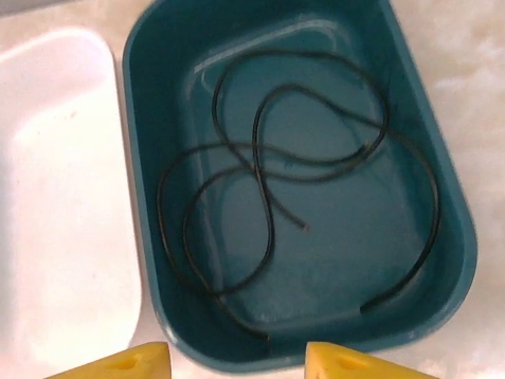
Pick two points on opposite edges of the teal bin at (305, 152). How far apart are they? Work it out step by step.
Real span ≈ 16.5 cm
Opposite edges: (136, 186), (437, 126)
Span in pixels = √((437 - 136)² + (186 - 126)²) = 307 px
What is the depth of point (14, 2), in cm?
40.9
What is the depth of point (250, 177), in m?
0.29
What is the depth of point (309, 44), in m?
0.30
